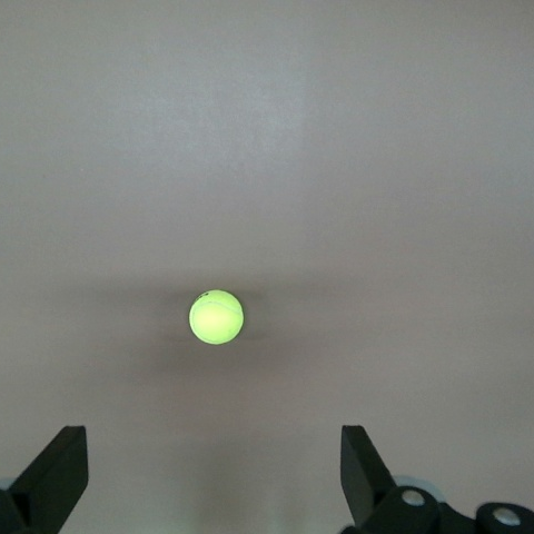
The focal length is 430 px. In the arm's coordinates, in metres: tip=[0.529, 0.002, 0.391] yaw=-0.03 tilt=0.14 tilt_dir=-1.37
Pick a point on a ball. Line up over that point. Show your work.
Ball: at (215, 312)
Spot straight below the gripper: (224, 254)
Gap right in the picture ≈ -0.012 m
Gap up in the picture ≈ -0.059 m
Picture right, in the arm's axes = (cos(yaw), sin(yaw)) = (cos(-0.03), sin(-0.03)) = (1.000, -0.030)
Picture up, in the arm's axes = (-sin(yaw), cos(yaw)) = (0.030, 1.000)
Move = gap right · picture right + gap up · picture up = -0.012 · (1.000, -0.030) + (-0.059) · (0.030, 1.000) = (-0.014, -0.059) m
New position = tip + move = (0.529, 0.002) + (-0.014, -0.059) = (0.515, -0.057) m
Length of the move = √((-0.014)² + (-0.059)²) = 0.061 m
Lined up before the move (within 0.02 m)? 0.061 ≥ 0.02, so no
